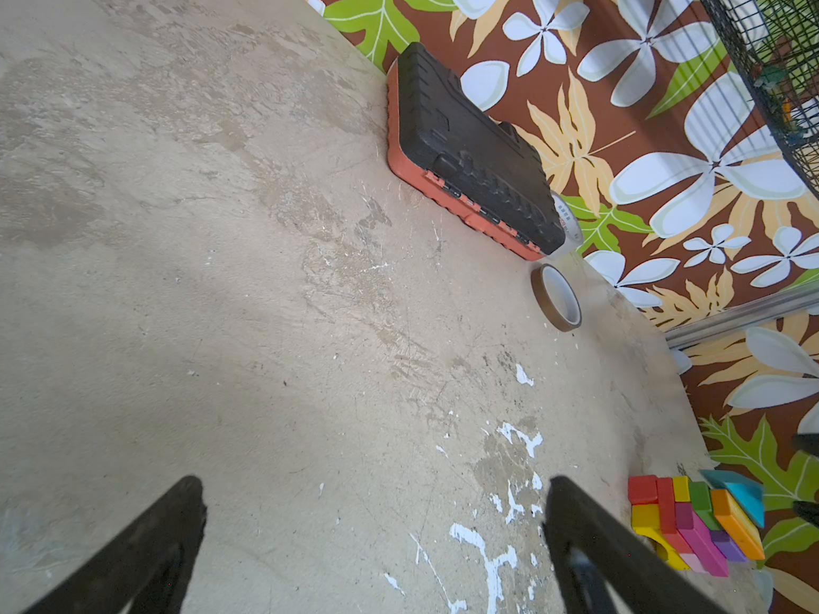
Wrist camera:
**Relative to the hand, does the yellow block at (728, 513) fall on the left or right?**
right

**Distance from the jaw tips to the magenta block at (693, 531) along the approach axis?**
about 15.0 cm

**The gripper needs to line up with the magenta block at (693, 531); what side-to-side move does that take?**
right: 31.4 cm

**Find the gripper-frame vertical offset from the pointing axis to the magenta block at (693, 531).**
down: 26.0 cm

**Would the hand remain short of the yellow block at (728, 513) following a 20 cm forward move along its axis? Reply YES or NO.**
NO

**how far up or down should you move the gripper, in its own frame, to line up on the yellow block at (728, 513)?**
down: 23.7 cm

